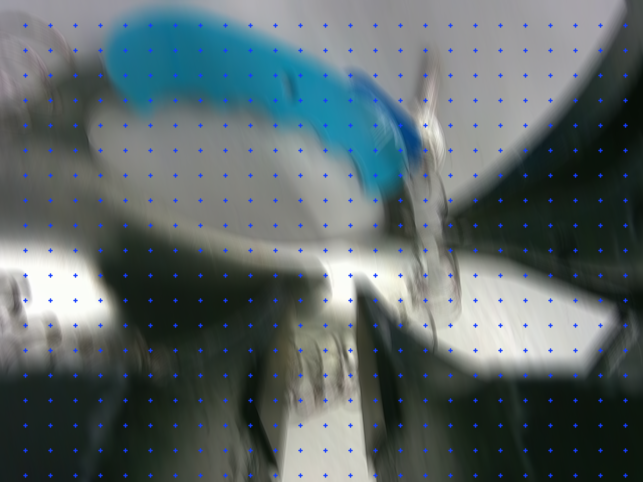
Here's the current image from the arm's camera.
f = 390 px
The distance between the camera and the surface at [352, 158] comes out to 6.2 inches.
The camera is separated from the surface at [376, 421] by 3.2 inches.
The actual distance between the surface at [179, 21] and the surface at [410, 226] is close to 4.7 inches.
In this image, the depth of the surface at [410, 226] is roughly 7.0 inches.
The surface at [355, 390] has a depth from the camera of 6.7 inches.
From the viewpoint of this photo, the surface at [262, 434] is 3.0 inches away.
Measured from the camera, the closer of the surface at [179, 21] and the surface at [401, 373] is the surface at [401, 373].
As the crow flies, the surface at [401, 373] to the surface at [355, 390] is 4.4 inches.
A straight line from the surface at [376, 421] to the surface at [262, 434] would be 0.9 inches long.
